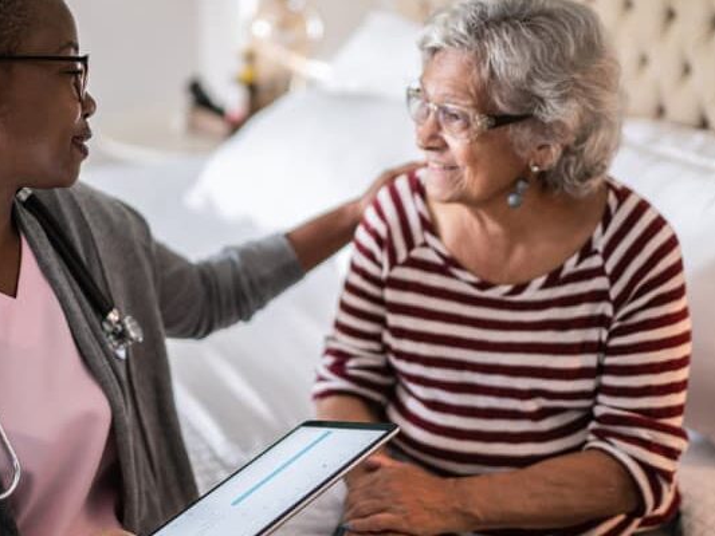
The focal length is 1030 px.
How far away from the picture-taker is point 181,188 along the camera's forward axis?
254 cm

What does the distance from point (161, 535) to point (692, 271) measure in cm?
91

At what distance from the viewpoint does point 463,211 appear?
4.69 feet

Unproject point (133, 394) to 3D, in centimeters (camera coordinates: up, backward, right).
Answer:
(-16, -128, -28)

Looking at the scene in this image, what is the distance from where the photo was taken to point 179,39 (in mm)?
3823

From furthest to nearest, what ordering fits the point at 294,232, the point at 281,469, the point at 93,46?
the point at 93,46, the point at 294,232, the point at 281,469

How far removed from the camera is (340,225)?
1588 millimetres

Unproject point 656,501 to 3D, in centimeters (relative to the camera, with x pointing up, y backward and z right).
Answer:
(-29, -133, 37)

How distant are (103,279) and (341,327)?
0.36 metres

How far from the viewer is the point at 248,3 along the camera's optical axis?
350cm

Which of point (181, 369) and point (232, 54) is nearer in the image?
point (181, 369)

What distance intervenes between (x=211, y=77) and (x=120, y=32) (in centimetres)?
42

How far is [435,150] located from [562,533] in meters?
0.52

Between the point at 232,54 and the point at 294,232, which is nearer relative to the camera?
the point at 294,232

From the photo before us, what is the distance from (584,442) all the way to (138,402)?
583 mm

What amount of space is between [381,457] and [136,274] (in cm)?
41

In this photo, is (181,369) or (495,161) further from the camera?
(181,369)

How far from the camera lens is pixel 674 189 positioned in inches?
68.2

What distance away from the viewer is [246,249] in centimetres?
154

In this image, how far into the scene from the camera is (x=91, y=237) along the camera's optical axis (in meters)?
1.28

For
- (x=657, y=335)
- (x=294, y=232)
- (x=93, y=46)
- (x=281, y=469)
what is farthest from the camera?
(x=93, y=46)

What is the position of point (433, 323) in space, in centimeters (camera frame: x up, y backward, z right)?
(-7, -139, 10)

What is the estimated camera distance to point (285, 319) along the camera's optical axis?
2.00 metres
